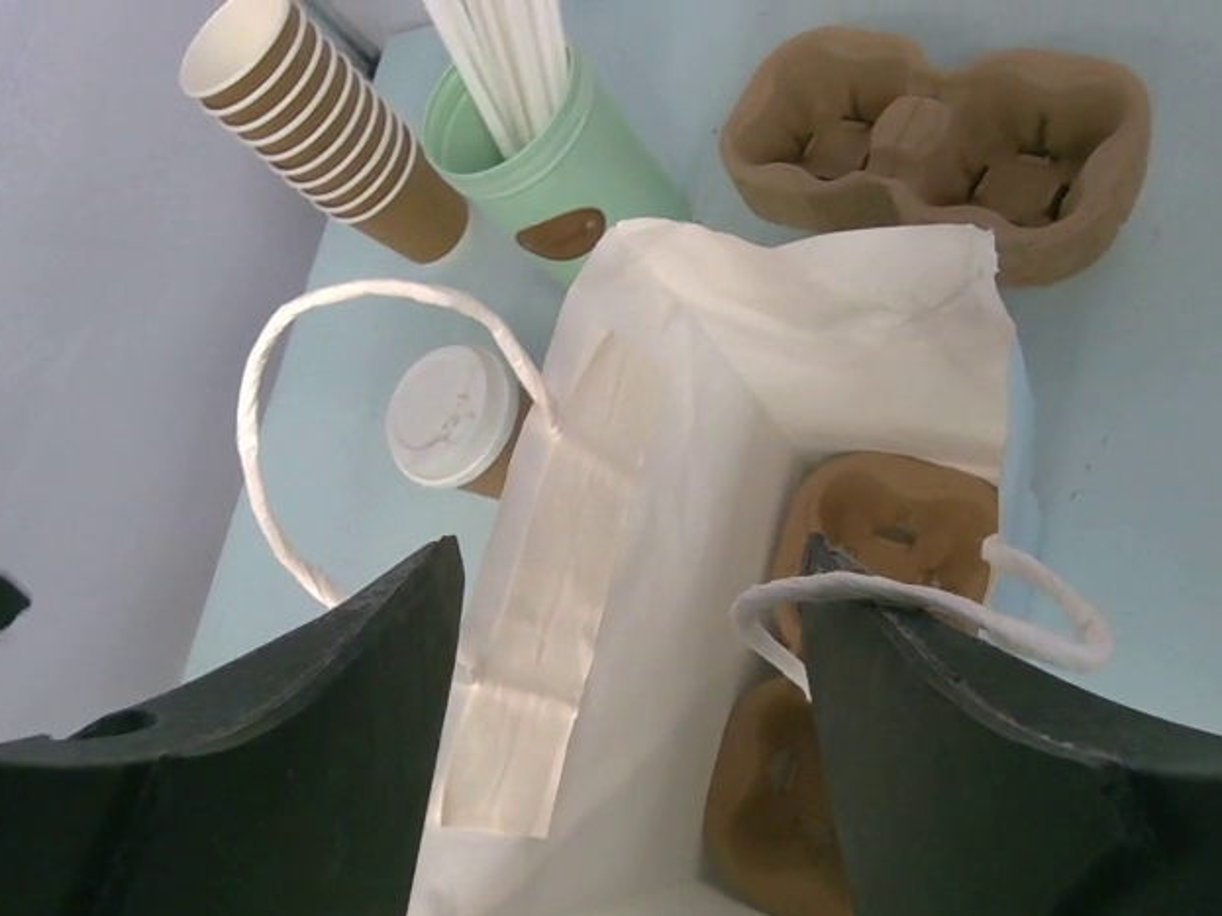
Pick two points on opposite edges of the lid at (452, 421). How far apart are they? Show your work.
Real size ≈ 8.4 cm
Opposite edges: (452, 348), (452, 487)
Size in the image = 487 − 348 = 139 px
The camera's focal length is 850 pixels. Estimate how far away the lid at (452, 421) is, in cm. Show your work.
Depth = focal length × real size ÷ size in the image = 850 × 8.4 ÷ 139 = 51.4 cm
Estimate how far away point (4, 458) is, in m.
0.603
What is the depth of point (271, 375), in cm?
75.0
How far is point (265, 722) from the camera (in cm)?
7.6
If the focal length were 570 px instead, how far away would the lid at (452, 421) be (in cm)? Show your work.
Depth = focal length × real size ÷ size in the image = 570 × 8.4 ÷ 139 = 34.4 cm
